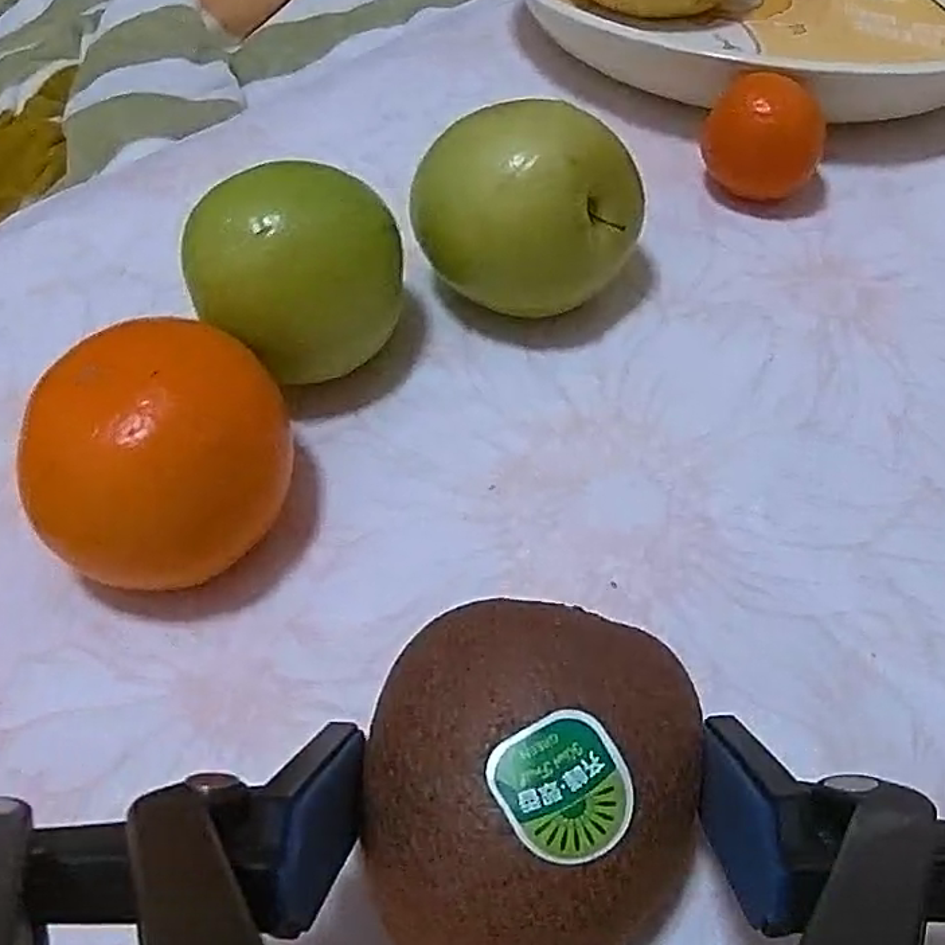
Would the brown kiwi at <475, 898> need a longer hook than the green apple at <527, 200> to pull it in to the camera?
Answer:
no
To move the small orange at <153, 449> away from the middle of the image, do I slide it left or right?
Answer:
left
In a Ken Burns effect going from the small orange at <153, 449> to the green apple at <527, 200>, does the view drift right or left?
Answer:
right
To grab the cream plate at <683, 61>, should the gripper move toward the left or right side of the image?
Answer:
right
